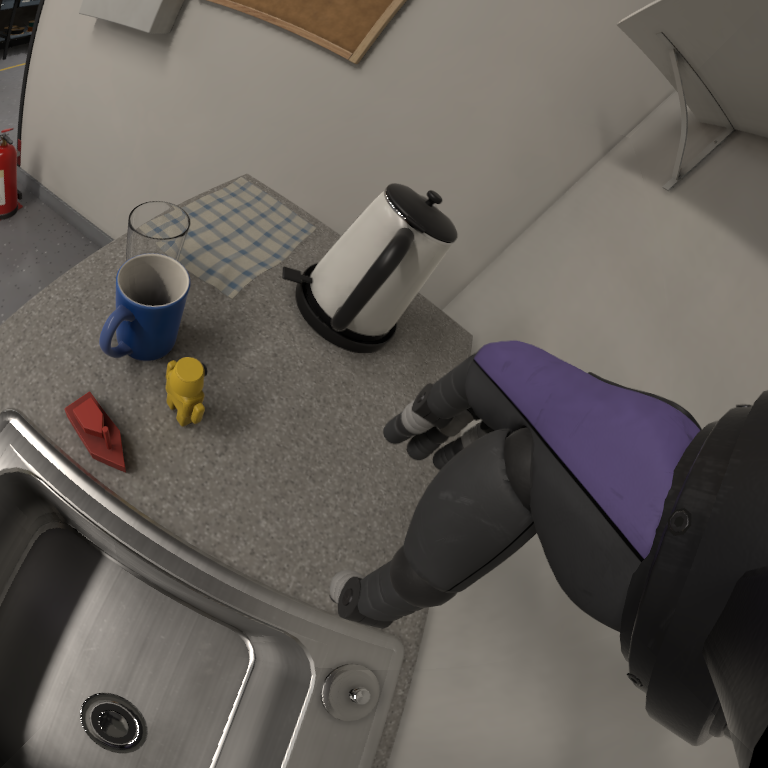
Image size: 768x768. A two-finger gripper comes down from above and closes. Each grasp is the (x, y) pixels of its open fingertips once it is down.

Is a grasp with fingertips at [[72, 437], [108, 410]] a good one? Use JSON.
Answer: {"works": true}

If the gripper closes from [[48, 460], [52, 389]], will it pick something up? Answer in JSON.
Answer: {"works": false, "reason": "misses"}

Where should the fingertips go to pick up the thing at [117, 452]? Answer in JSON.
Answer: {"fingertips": [[92, 462], [96, 391]]}

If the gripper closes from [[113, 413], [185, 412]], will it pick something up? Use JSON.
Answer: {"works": false, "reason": "slips"}

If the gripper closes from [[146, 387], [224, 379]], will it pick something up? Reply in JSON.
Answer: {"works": true}

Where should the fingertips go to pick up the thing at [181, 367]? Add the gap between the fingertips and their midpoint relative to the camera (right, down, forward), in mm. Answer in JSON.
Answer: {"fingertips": [[158, 386], [217, 401]], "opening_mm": 60, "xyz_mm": [-186, 10, 311]}

